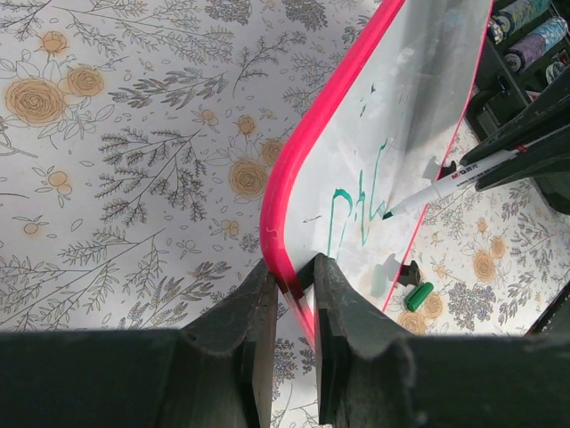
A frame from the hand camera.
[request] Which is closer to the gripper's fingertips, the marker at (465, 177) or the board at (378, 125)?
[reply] Go with the board.
